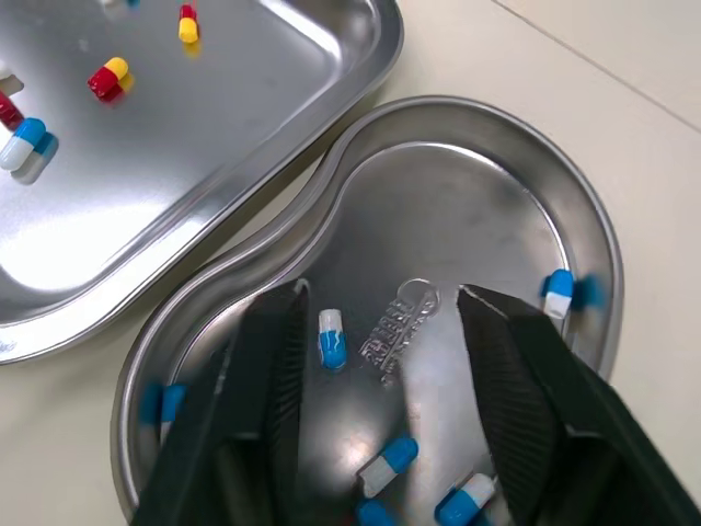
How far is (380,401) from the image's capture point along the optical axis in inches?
5.61

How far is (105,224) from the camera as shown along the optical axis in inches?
6.07

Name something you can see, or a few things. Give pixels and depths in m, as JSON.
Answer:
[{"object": "blue-white capsule", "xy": [331, 338], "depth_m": 0.143}]

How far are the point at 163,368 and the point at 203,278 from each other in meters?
0.029

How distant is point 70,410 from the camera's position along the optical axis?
0.420ft

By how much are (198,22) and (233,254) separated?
0.133 meters

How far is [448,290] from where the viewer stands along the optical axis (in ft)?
0.529

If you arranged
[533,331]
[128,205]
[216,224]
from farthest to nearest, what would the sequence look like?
[128,205] > [216,224] > [533,331]

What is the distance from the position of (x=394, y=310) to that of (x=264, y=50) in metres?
0.134

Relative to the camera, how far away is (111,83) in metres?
0.174

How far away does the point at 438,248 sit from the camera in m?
0.167

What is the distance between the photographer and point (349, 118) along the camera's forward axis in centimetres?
17.0

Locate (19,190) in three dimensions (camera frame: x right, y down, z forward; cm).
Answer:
(-12.2, -2.8, 15.5)

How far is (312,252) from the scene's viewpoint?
0.157 meters

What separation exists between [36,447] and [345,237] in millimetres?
116

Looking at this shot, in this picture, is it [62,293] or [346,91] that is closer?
[62,293]

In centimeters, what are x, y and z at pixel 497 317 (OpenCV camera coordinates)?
(2.8, 1.0, 8.2)

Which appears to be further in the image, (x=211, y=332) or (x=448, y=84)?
(x=448, y=84)
